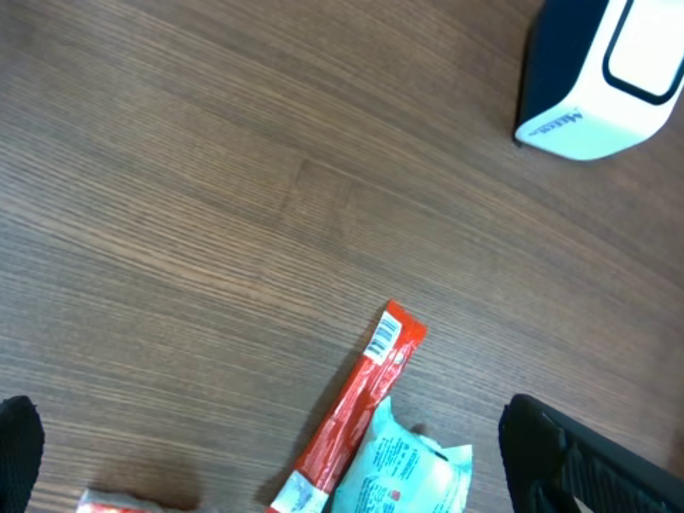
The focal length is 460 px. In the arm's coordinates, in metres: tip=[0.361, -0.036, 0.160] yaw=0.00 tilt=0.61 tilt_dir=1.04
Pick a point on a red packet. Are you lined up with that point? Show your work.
Red packet: pixel (324, 460)
Where the gripper would land, going straight down: (167, 334)
Offset right in the image ≈ 0.098 m
Offset up in the image ≈ -0.081 m
Image right, in the arm's axes = (cos(yaw), sin(yaw)) = (cos(0.00), sin(0.00)) = (1.000, 0.000)
Image up, in the arm's axes = (-sin(yaw), cos(yaw)) = (0.000, 1.000)
Move = offset right * image right + offset up * image up = 0.098 * (1.000, 0.000) + (-0.081) * (0.000, 1.000) = (0.098, -0.081) m
Goal = tip + move = (0.361, -0.036) + (0.098, -0.081) = (0.459, -0.117) m
Length of the move = sqrt(0.098^2 + (-0.081)^2) = 0.127 m
Lined up (within 0.02 m)? 0.127 >= 0.02, so no
